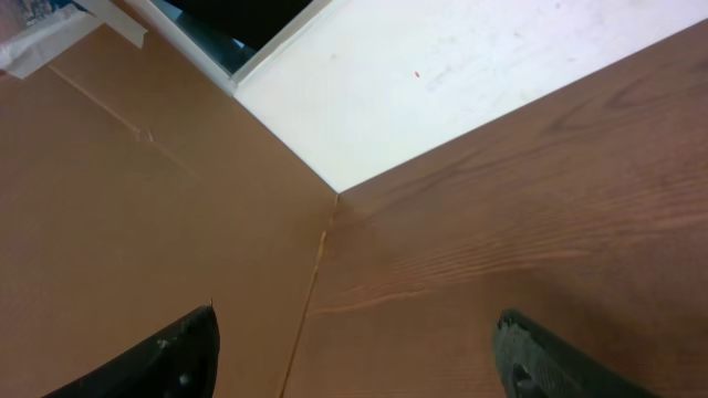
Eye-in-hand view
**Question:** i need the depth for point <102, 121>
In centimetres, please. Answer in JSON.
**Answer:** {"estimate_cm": 55.9}

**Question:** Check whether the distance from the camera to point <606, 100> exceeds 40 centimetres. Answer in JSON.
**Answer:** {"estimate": true}

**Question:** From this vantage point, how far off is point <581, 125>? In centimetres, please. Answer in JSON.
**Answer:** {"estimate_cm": 55.8}

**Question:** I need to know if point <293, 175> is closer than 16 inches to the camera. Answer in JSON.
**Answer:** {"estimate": false}

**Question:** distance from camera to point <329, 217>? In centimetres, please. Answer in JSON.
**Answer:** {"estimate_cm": 89.4}

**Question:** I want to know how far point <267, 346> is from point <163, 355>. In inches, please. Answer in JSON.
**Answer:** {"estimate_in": 24.7}

